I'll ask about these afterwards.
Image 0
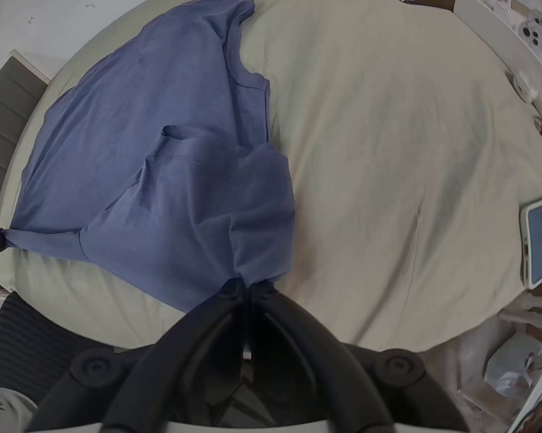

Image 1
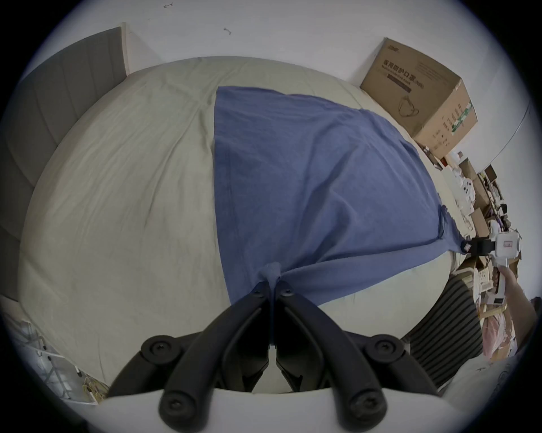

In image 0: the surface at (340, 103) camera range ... 6.2 inches.
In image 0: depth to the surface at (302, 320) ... 2.9 inches.
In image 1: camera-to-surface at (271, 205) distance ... 7.7 inches.
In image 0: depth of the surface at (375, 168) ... 5.6 inches.
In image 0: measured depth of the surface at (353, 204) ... 5.6 inches.
